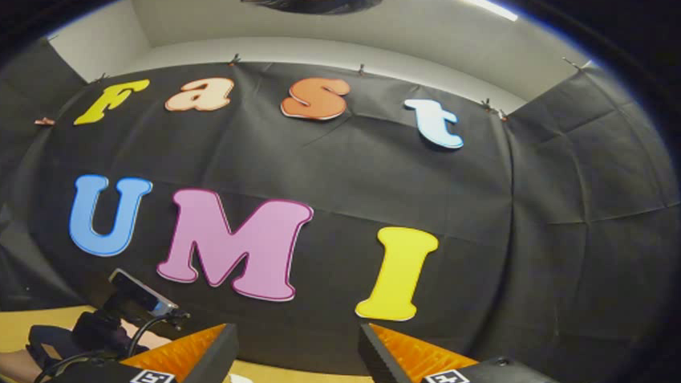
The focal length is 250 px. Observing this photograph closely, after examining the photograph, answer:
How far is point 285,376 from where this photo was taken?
0.485 m

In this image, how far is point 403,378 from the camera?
0.065 m

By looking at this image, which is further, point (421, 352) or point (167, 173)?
point (167, 173)

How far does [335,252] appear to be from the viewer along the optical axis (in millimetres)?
567

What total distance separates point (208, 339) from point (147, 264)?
60.1 cm

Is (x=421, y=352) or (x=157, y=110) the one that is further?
(x=157, y=110)

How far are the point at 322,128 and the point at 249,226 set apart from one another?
1.185 feet

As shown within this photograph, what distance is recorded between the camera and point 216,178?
0.572m

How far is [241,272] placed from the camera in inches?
20.18

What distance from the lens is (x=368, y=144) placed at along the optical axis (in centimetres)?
67.3

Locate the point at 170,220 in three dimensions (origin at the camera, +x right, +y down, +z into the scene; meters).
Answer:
(-0.440, 0.063, 0.519)

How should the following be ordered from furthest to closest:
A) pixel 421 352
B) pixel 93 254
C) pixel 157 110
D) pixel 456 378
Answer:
pixel 157 110 → pixel 93 254 → pixel 421 352 → pixel 456 378

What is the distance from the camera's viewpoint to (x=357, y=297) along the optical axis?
0.551 metres

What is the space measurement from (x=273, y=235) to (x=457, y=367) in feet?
1.728

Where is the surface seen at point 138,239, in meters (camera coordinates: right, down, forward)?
(-0.555, 0.116, 0.485)

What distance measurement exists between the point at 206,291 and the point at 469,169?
0.882 metres

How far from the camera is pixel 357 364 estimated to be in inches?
20.39

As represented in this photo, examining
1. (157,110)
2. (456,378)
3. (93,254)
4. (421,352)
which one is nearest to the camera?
(456,378)

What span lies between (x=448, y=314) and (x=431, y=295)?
0.370 feet

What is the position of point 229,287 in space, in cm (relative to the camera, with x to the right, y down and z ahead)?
(-26.7, 25.4, 49.8)

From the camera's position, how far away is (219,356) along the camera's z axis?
0.078 m

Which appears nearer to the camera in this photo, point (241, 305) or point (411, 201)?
point (241, 305)

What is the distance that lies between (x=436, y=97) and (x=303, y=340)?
40.54 inches
